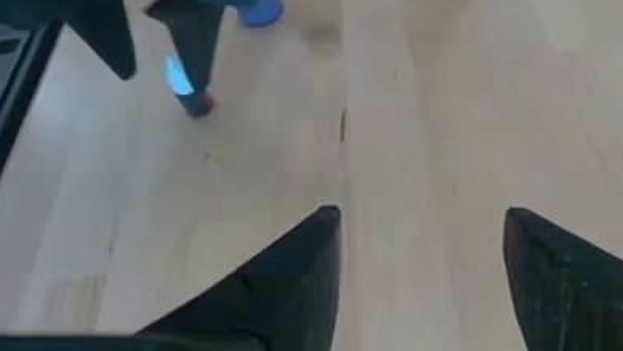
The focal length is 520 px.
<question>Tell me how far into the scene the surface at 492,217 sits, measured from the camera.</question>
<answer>272mm</answer>
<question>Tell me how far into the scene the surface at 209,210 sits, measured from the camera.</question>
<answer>317mm</answer>
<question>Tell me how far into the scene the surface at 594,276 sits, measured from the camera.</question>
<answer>69mm</answer>
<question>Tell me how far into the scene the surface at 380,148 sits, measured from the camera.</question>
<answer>313mm</answer>
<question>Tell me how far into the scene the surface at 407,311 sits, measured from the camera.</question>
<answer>256mm</answer>
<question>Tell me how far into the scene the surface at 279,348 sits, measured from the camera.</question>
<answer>65mm</answer>
